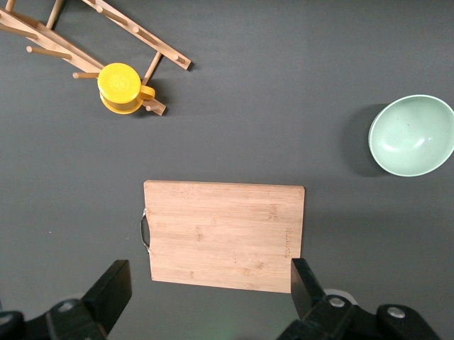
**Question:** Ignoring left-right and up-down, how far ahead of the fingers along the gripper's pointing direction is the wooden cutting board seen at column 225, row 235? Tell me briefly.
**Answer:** 40.7 cm forward.

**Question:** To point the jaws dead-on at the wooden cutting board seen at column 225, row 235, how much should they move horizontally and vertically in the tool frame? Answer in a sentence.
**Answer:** Move the gripper 0.3 cm right and 10.6 cm down.

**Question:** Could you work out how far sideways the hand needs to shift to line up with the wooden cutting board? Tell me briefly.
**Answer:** Probably 0.3 cm right.

